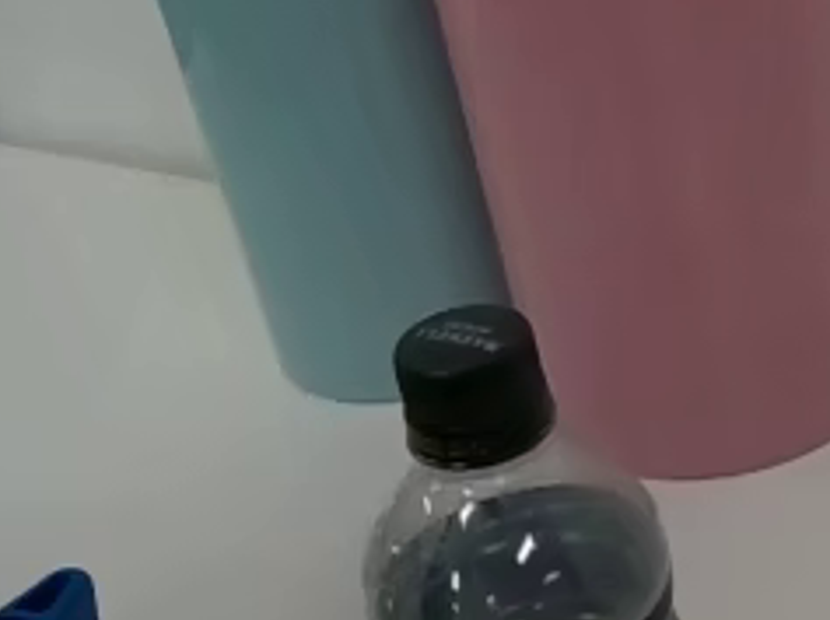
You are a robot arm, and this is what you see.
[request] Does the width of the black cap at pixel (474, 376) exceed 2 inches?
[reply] no
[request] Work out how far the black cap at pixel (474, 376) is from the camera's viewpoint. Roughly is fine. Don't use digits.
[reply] eleven inches
